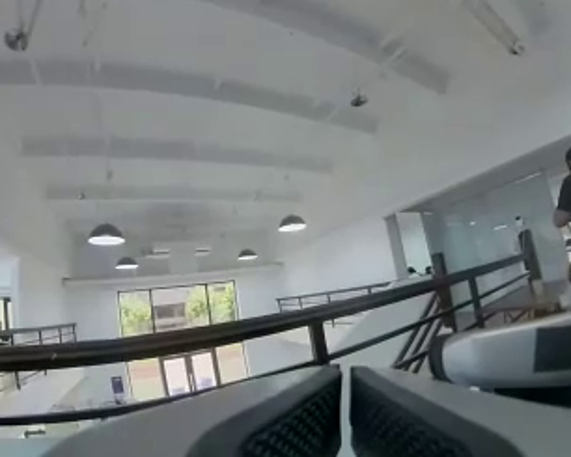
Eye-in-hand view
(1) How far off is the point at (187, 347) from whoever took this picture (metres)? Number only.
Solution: 0.964
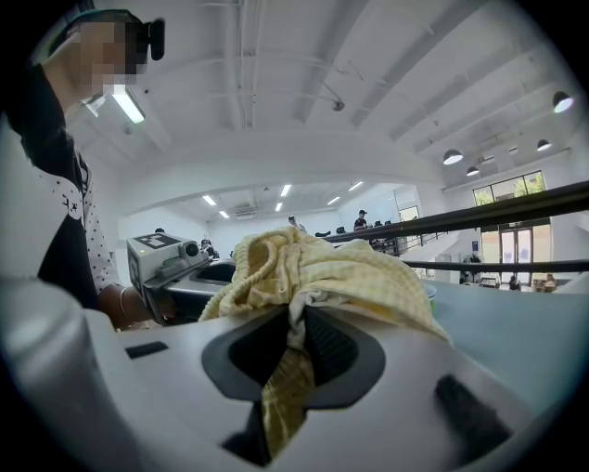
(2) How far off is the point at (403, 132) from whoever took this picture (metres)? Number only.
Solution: 2.879
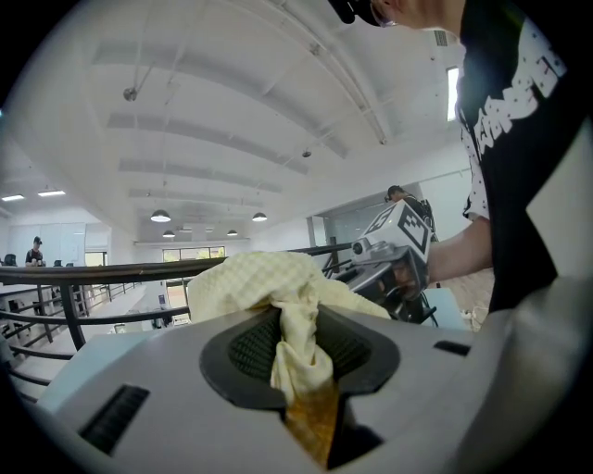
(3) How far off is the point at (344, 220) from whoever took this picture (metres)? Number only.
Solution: 5.717
